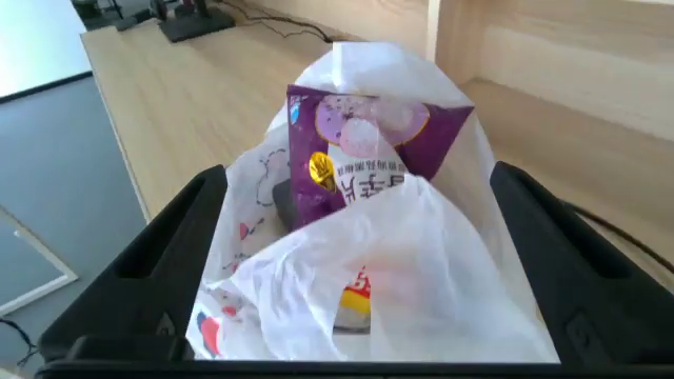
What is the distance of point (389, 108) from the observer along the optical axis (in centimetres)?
21.4

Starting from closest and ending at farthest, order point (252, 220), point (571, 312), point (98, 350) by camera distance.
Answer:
point (98, 350) → point (571, 312) → point (252, 220)

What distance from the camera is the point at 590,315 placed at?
7.4cm

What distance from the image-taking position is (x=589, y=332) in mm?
74

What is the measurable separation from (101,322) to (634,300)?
4.15 inches

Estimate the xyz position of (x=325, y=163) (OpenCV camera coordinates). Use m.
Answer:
(-0.006, -0.015, 0.209)

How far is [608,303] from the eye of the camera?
70 mm

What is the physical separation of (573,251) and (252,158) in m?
0.258

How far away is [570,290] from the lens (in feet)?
0.266

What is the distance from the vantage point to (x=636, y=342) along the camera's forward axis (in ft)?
0.208

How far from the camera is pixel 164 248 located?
87mm

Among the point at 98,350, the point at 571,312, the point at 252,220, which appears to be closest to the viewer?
the point at 98,350

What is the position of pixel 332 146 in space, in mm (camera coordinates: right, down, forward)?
(-2, -25, 207)

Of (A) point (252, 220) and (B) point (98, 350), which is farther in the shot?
(A) point (252, 220)

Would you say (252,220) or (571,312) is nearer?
(571,312)

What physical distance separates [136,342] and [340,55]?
25.1 cm

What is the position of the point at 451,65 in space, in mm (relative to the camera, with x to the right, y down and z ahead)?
(153, -164, 457)

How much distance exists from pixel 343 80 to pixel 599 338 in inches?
8.82

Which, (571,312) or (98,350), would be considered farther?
(571,312)

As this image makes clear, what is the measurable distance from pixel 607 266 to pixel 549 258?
1.2cm

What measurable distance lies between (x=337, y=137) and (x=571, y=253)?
14.4cm

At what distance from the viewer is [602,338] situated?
71 millimetres

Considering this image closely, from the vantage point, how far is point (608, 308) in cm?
7.0
